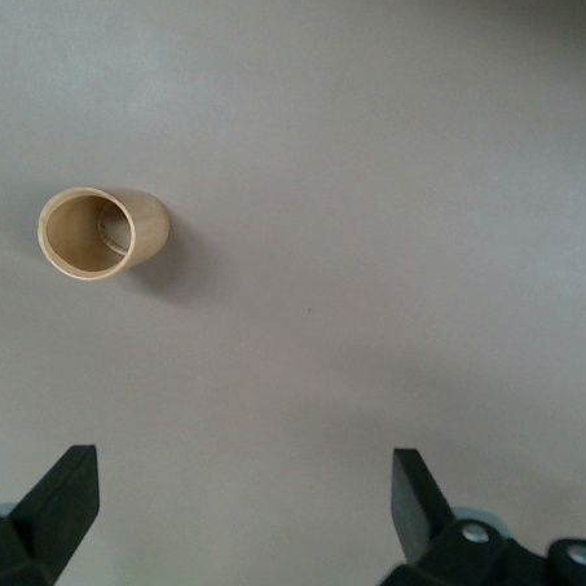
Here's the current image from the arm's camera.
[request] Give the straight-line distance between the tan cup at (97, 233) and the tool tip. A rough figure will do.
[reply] 44 centimetres
